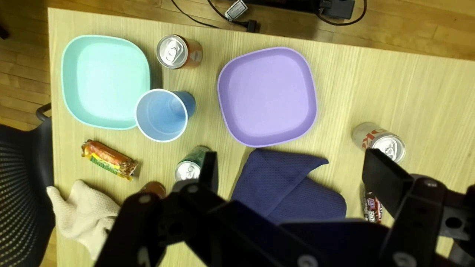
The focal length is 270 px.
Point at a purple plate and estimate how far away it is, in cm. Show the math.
Pixel: (269, 96)
Opposite edges: (256, 50), (279, 144)
Size in the image = √((279 − 256)² + (144 − 50)²) = 97 px
Real size ≈ 19.0 cm
Distance from the camera = focal length × real size / size in the image = 270 × 19.0 / 97 = 52.9 cm
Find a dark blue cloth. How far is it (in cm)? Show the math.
Pixel: (285, 185)
Opposite edges: (236, 182), (340, 194)
Size in the image = √((340 − 236)² + (194 − 182)²) = 105 px
Real size ≈ 21.4 cm
Distance from the camera = focal length × real size / size in the image = 270 × 21.4 / 105 = 55.0 cm
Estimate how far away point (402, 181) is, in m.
0.126
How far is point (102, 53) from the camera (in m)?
0.563
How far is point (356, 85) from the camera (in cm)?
52.4
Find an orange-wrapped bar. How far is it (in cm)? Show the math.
Pixel: (109, 160)
Opposite edges: (82, 145), (134, 172)
Size in the image = √((134 − 82)² + (172 − 145)²) = 59 px
Real size ≈ 12.4 cm
Distance from the camera = focal length × real size / size in the image = 270 × 12.4 / 59 = 56.7 cm
